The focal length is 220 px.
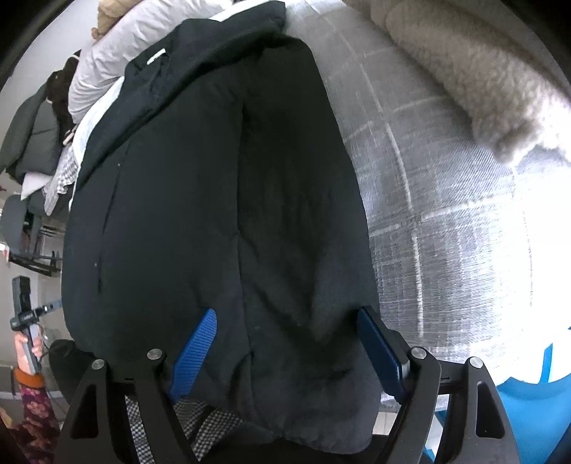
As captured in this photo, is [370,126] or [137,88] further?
[137,88]

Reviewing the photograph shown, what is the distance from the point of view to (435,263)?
0.094m

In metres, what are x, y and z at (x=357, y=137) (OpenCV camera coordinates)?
(0.044, -0.068, 0.118)

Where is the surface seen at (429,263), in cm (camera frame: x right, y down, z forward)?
(7.4, 0.7, 9.6)

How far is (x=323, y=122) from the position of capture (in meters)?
0.127

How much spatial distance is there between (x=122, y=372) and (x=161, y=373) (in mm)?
19

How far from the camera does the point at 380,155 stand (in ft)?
0.363

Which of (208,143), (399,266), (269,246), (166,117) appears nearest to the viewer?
(399,266)

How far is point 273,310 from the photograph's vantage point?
0.124m

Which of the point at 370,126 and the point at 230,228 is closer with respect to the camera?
the point at 370,126

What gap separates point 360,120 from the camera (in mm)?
115

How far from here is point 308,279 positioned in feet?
0.382

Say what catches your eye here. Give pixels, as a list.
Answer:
- fluffy cream blanket (482,79)

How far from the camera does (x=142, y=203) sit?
0.616 ft

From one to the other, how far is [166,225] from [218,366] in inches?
4.73

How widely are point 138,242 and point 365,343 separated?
204mm

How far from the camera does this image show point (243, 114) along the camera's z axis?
0.534ft

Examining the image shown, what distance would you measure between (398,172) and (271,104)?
0.112m
